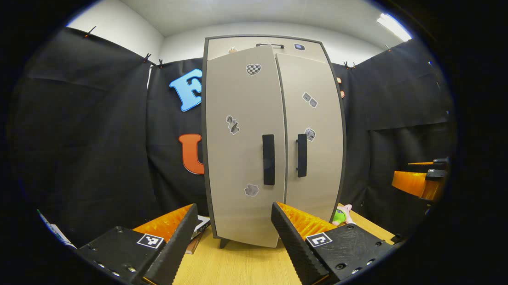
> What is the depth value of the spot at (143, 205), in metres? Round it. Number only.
0.65
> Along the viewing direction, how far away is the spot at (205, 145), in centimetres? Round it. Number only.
43
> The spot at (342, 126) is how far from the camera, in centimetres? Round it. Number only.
44
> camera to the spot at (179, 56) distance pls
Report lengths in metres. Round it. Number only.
1.07
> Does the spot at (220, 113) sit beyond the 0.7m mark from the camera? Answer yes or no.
no
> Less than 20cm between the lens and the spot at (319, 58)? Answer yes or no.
no
